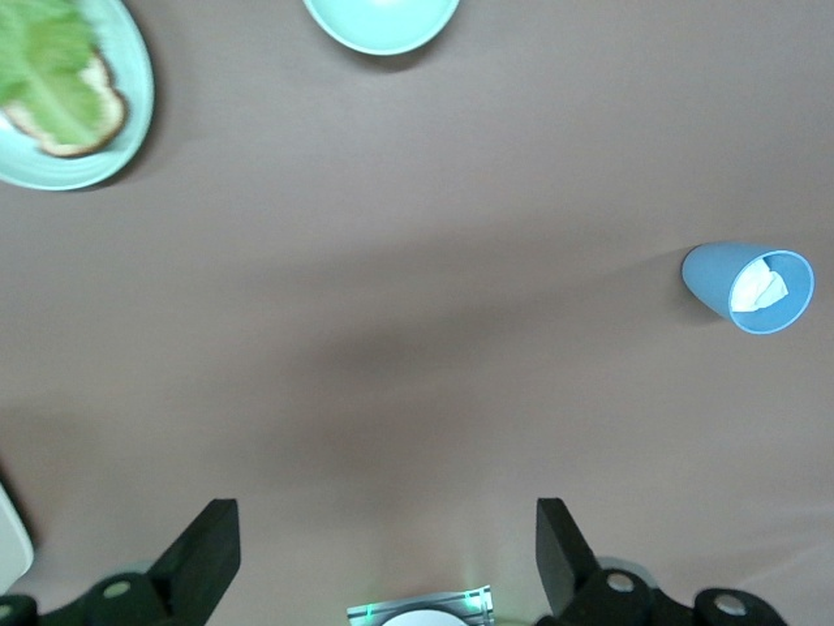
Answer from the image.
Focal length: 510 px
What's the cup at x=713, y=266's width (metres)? approx. 0.078 metres
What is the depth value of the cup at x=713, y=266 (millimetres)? approx. 489 millimetres
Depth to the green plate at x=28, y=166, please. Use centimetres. approx. 47.3 centimetres
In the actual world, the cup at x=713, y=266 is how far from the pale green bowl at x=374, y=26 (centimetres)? approx. 39.0 centimetres
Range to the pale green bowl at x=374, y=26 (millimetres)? approx. 447 millimetres
